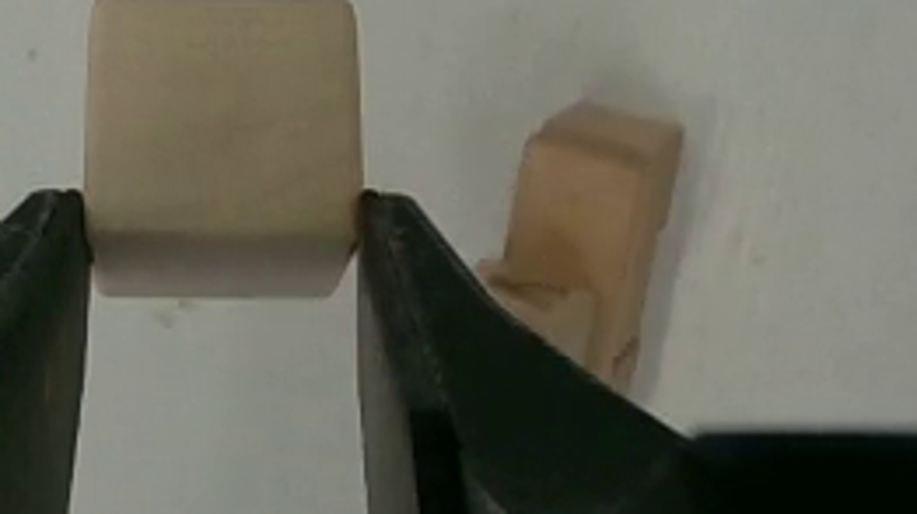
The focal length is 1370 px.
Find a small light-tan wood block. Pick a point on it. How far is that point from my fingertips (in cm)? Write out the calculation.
Where the fingertips would meet: pixel (209, 299), depth ≈ 14.8 cm
Small light-tan wood block: pixel (229, 99), depth ≈ 15.6 cm
Ahead = object depth - fingertip depth = 15.6 - 14.8 = 0.8 cm
Right of the fingertips ≈ 0.2 cm
Down from the fingertips ≈ -2.2 cm
Distance = √(ahead² + right² + down²) = √(0.8² + 0.2² + (-2.2)²) = 2.3 cm
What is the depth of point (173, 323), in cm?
44.6
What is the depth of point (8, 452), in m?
0.10
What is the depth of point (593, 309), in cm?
33.2
